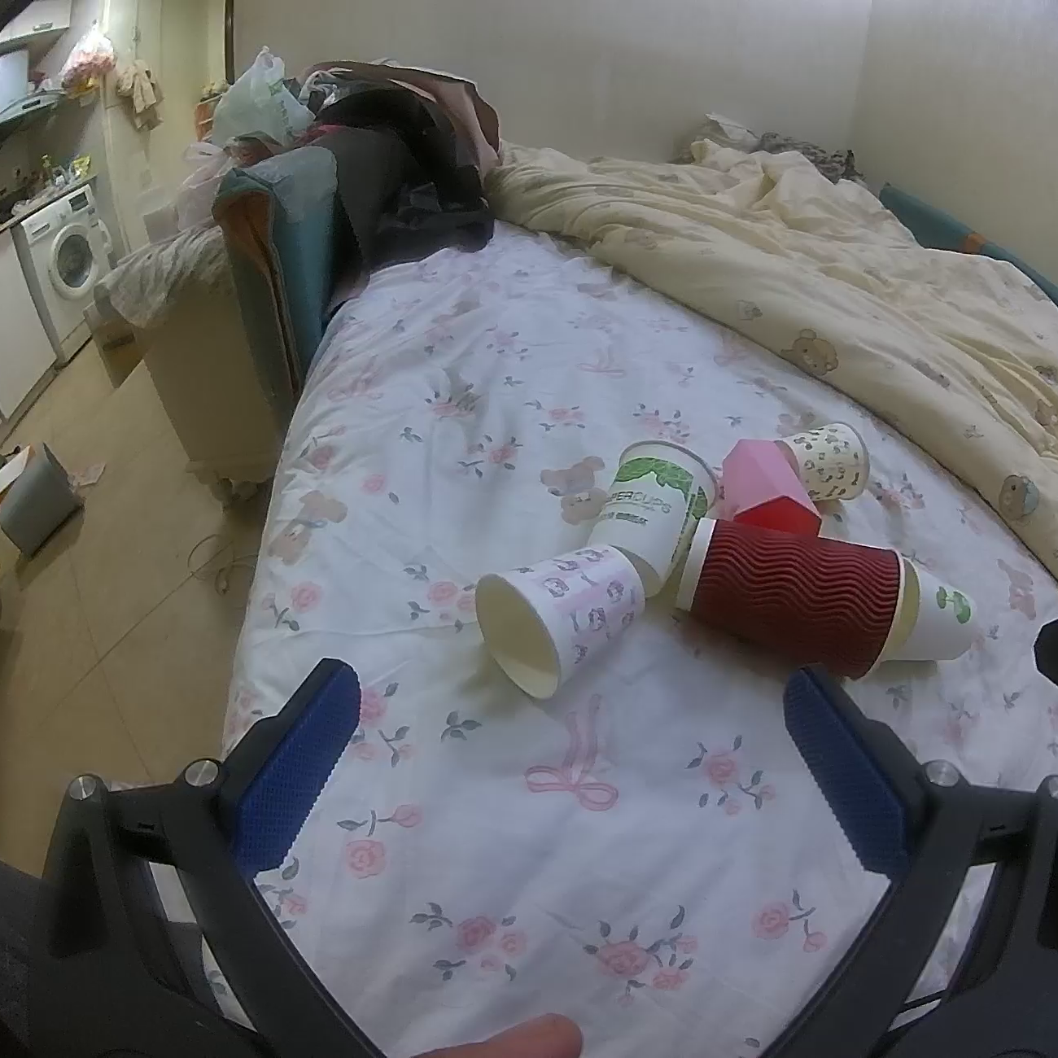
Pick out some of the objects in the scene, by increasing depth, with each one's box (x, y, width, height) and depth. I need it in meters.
white green paper cup: [475, 546, 170, 153]; 0.222 m
dark red ripple cup: [676, 518, 230, 160]; 0.248 m
white green paper cup: [881, 562, 96, 99]; 0.256 m
white green paper cup: [588, 440, 128, 157]; 0.294 m
white green paper cup: [776, 423, 93, 78]; 0.357 m
black jacket: [312, 78, 182, 196]; 0.817 m

